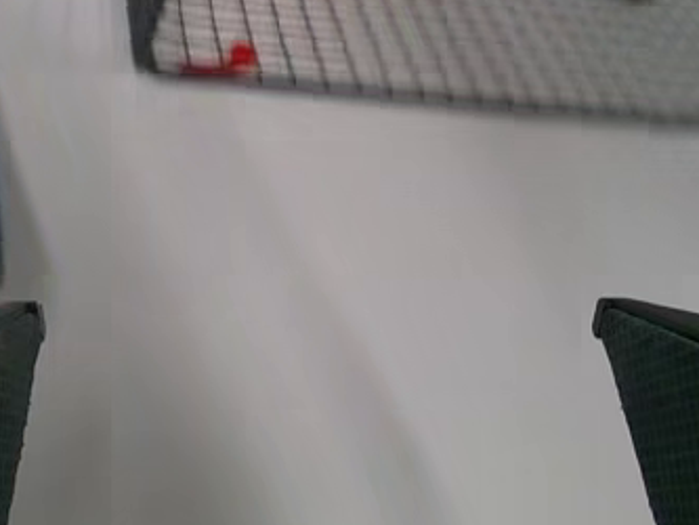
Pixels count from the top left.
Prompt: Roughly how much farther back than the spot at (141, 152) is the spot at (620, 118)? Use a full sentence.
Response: The depth of the spot at (620, 118) exceeds that of the spot at (141, 152) by 9.0 centimetres.

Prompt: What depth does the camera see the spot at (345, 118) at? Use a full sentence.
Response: The distance from the camera to the spot at (345, 118) comes out to 28.6 centimetres.

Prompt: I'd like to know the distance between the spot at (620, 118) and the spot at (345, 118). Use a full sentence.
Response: distance from the spot at (620, 118) to the spot at (345, 118) is roughly 12.0 centimetres

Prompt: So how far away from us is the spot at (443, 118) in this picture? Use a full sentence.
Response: The picture puts the spot at (443, 118) at a depth of 30.3 centimetres.

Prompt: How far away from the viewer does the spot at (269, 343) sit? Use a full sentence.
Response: The spot at (269, 343) sits 22.5 centimetres from the camera.

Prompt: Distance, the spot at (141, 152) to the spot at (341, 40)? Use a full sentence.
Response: As the crow flies, the spot at (141, 152) to the spot at (341, 40) is 10.1 centimetres.

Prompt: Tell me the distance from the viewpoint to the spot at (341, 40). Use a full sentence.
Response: The spot at (341, 40) is at a depth of 31.2 centimetres.

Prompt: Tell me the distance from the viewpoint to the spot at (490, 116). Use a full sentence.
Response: From the lens, the spot at (490, 116) is about 31.2 centimetres away.

